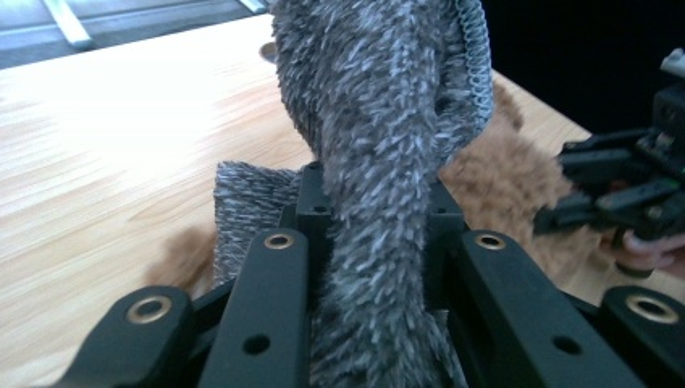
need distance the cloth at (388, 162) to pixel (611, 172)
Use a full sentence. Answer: Measured in 3D, the distance from the cloth at (388, 162) to pixel (611, 172) is 0.233 meters.
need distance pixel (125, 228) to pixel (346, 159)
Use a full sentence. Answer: Measured in 3D, the distance from pixel (125, 228) to pixel (346, 159) is 0.227 meters.
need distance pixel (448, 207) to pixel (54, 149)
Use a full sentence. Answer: Measured in 3D, the distance from pixel (448, 207) to pixel (54, 149) is 0.318 meters.
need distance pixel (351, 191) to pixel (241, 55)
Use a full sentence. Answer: Measured in 3D, the distance from pixel (351, 191) to pixel (241, 55) is 0.372 meters.
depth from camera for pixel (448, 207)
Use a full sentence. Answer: The scene depth at pixel (448, 207) is 0.086 meters.
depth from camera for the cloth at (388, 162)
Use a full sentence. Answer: The depth of the cloth at (388, 162) is 0.080 meters.
